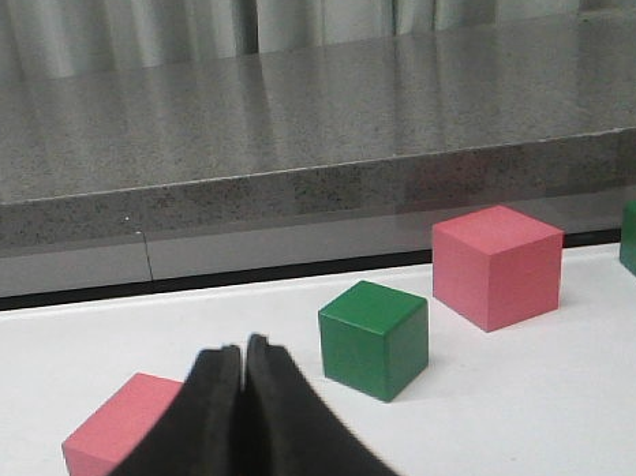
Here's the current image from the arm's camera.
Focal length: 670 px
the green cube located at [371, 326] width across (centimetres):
6.5
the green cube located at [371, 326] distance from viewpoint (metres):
0.392
